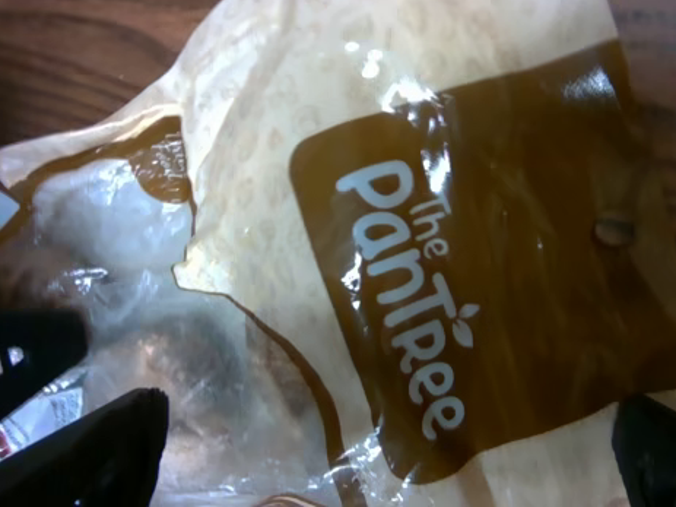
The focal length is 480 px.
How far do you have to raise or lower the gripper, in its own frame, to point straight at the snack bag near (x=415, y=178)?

Up by 1.7 inches.

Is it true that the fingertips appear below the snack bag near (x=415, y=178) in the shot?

Yes.

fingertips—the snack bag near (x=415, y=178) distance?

About 1.9 inches.

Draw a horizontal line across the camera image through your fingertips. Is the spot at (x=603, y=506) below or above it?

Below.

